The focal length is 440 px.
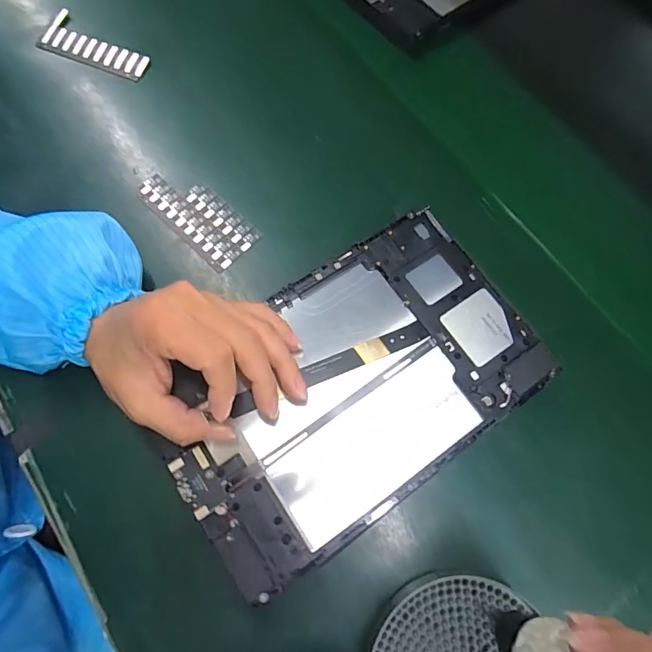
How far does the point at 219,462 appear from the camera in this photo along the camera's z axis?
0.26 meters

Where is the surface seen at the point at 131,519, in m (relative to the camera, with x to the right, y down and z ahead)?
(-0.121, 0.120, 0.271)

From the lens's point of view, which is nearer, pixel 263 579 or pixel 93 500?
pixel 263 579

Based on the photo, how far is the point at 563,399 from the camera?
300 millimetres

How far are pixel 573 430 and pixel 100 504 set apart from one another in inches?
12.18

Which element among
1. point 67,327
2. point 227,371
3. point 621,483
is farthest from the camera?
point 621,483

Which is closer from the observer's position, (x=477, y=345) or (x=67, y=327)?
(x=67, y=327)

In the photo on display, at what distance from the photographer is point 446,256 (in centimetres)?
30.5

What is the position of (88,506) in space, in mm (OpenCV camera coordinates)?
(-147, 112, 270)

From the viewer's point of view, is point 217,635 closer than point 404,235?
Yes

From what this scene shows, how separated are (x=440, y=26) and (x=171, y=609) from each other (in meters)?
0.51

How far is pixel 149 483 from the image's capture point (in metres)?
0.28

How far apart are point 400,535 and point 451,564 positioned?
0.03 metres

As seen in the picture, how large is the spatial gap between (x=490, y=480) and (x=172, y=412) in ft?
0.67

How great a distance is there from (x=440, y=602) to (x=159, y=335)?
0.22m

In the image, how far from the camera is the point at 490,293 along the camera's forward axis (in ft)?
0.98

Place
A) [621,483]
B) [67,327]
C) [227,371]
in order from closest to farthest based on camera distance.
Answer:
[227,371]
[67,327]
[621,483]

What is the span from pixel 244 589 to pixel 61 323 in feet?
0.59

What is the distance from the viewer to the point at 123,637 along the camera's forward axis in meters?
0.25

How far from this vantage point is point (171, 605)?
0.26 m

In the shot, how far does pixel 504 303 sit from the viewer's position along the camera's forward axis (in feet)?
0.97

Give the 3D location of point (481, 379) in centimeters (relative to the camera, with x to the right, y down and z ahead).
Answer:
(10.0, 3.4, 27.9)

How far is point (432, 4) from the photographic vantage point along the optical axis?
1.320 ft
